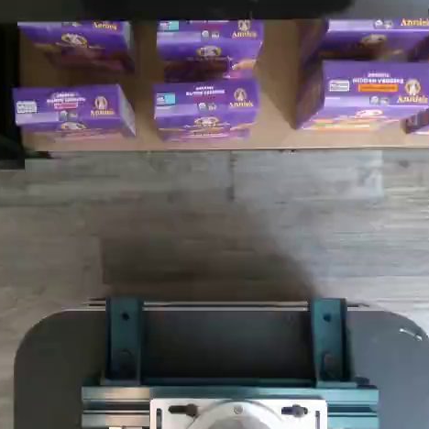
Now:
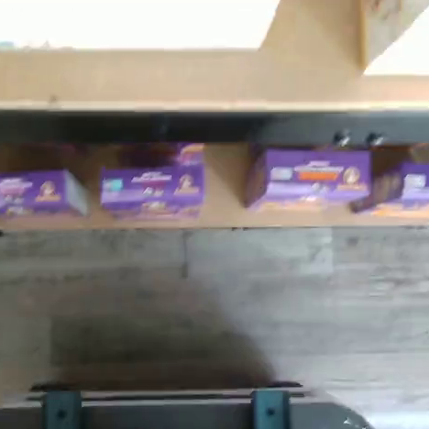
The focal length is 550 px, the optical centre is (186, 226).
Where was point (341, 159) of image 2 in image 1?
[401, 70]
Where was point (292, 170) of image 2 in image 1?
[351, 81]
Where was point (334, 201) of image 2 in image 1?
[391, 116]
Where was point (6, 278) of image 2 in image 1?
[57, 199]
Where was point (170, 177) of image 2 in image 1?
[224, 91]
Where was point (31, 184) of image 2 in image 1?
[84, 99]
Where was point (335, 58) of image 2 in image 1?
out of view
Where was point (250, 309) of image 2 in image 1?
[297, 232]
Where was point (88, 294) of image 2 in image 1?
[136, 216]
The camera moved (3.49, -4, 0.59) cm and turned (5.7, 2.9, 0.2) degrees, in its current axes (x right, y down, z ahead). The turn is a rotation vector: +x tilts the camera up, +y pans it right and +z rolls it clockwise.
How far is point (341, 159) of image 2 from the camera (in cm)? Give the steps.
In image 1: (401, 70)
Lens distortion: small
Without the rotation = (401, 70) rotated by (-5.7, -2.9, -0.2) degrees = (365, 129)
Disparity in y = 129 − 159 = -30 px
Pixels from centre = 129 − 226 = -97 px
Depth = (focal length × move down − pixels from centre × move ahead) ÷ disparity = (550 × (-4) − (-97) × 0.59) ÷ (-30) = (-2200 − (-57.23)) ÷ (-30) = -2142.77 ÷ (-30) = 71.4 cm
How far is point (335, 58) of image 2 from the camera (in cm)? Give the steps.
In image 1: out of view, so can't triangulate
Depth ≈ 28.4 cm
